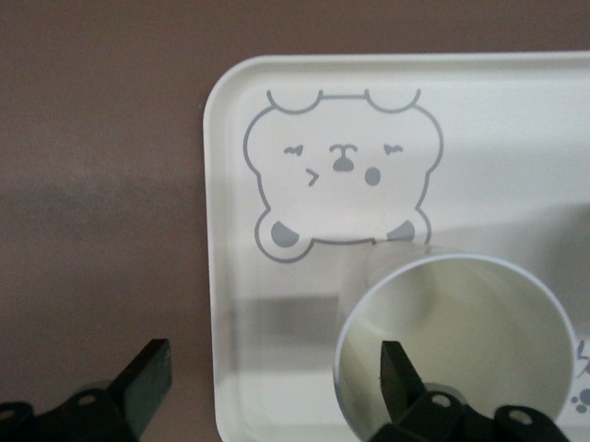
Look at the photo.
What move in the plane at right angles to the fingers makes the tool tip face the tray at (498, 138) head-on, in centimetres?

Shift it 11.4cm to the right and 10.5cm up.

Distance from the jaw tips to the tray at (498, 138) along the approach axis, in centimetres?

Roughly 2.8cm ahead of the tips.

